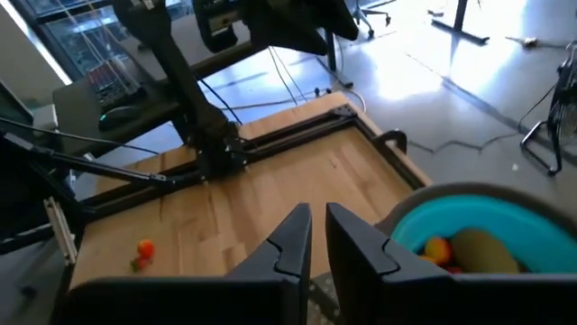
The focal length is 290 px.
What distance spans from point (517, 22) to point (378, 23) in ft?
4.496

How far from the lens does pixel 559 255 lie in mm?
285

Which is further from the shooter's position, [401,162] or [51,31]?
[51,31]

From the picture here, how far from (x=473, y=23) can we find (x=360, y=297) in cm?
375.8

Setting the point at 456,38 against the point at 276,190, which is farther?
the point at 456,38

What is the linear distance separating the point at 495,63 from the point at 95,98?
112.74 inches

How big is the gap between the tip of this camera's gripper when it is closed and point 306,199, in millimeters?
532

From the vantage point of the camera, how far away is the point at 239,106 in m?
2.657

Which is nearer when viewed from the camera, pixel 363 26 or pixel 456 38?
pixel 456 38

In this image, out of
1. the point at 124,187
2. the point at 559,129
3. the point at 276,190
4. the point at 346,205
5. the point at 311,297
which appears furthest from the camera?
the point at 559,129

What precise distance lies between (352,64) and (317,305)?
2844 millimetres

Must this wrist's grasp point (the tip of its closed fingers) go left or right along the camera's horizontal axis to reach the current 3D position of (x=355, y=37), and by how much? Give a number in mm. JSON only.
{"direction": "right", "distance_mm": 45}

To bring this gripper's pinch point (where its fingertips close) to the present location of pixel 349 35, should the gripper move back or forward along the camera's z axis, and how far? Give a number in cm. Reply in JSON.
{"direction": "forward", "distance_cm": 15.7}

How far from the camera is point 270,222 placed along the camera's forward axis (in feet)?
2.008

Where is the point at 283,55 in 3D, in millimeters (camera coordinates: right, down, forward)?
(-126, -1202, 3290)

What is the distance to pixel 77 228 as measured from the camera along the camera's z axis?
68.4cm

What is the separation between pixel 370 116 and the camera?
2.242 m

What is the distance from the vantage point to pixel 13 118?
140.7cm

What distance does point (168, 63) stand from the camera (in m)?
0.567

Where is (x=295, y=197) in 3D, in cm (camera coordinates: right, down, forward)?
(0.1, 7.8, 64.9)

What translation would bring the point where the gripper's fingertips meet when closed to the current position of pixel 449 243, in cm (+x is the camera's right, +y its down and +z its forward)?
(16.9, 7.6, 22.8)

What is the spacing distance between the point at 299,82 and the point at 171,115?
1.991 metres

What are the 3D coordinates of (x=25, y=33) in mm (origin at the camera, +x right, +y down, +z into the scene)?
(-2529, -1202, 2713)

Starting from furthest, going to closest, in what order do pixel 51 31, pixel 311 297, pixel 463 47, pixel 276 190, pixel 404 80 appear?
pixel 51 31 → pixel 463 47 → pixel 404 80 → pixel 276 190 → pixel 311 297

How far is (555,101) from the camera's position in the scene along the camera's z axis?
142.6 cm

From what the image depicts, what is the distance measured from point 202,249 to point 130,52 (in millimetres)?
932

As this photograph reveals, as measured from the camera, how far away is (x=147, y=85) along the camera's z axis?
3.360 feet
